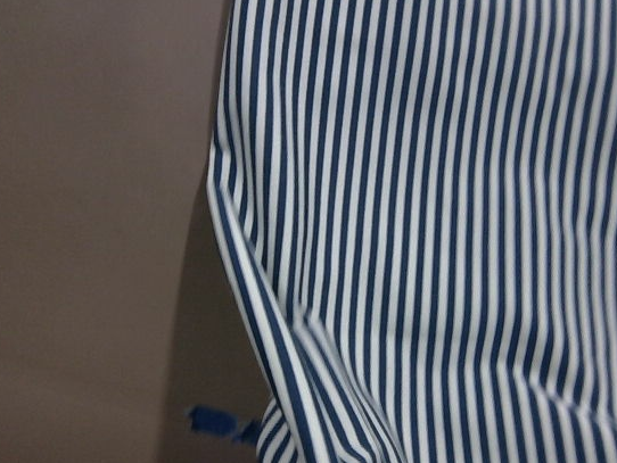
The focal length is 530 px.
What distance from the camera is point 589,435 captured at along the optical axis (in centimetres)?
22.6

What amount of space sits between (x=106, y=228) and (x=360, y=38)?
5.04 inches

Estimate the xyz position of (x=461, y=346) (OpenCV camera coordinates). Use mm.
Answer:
(67, 50, 230)

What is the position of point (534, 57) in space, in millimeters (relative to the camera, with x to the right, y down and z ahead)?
(96, -74, 226)

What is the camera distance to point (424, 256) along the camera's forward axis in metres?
0.228

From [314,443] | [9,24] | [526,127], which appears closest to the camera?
[314,443]

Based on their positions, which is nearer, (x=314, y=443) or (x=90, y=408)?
(x=314, y=443)

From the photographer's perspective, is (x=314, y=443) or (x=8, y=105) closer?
(x=314, y=443)

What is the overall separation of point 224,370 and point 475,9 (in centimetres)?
18.2

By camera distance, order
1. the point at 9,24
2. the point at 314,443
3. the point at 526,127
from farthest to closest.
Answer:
the point at 526,127
the point at 9,24
the point at 314,443

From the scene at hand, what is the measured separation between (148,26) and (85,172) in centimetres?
6.2

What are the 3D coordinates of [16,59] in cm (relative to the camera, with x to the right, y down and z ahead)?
(-11.2, -6.6, 20.5)

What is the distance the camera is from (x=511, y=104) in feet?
0.755

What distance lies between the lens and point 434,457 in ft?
0.724

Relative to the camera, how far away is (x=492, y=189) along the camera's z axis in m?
0.234

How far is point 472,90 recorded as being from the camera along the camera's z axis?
0.228 metres

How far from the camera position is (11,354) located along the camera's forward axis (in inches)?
8.16

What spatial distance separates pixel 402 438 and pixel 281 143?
131 mm

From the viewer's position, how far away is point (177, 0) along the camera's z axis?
208 mm

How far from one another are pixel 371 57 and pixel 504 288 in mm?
115

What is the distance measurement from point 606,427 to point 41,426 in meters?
0.236

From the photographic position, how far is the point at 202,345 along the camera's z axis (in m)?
0.212

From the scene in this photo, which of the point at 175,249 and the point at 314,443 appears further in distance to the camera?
the point at 175,249
